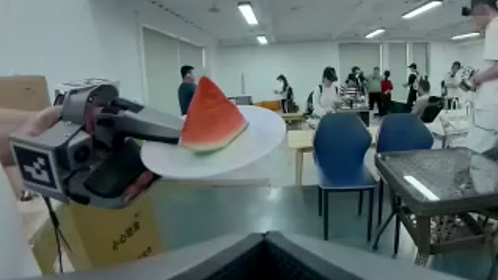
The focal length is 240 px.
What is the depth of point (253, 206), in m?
2.239
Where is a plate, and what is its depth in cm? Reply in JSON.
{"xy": [175, 162], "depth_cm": 21.4}
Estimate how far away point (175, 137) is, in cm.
23.9
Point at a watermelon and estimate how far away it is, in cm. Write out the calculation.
Pixel: (214, 120)
Opposite edges: (181, 145), (226, 99)
Apparent span = √((226 - 181)² + (145 - 99)²) = 64 px
Actual span ≈ 6.5 cm
Distance = focal length · actual span / apparent span = 240 · 6.5 / 64 = 24.4 cm
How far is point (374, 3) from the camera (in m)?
4.169
